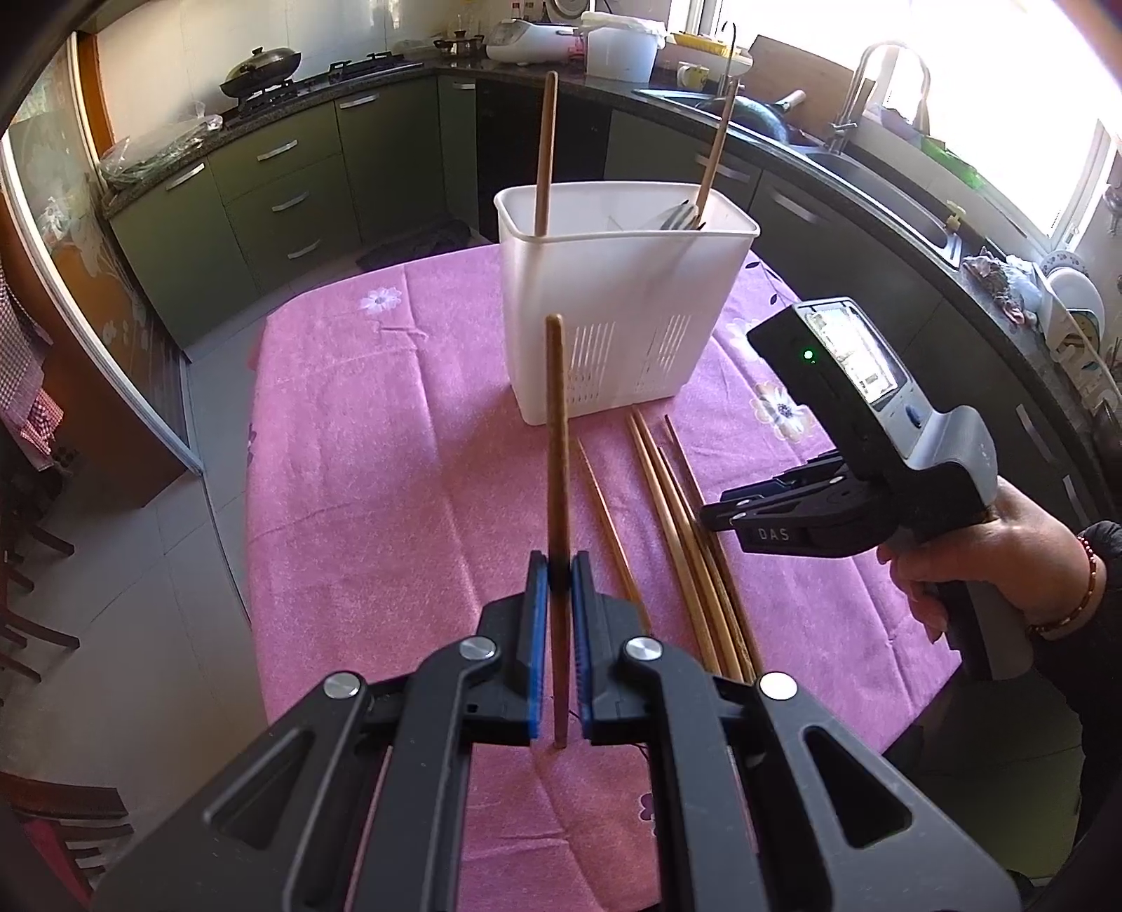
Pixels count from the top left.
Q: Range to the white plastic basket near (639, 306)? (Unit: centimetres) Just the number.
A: 23.0
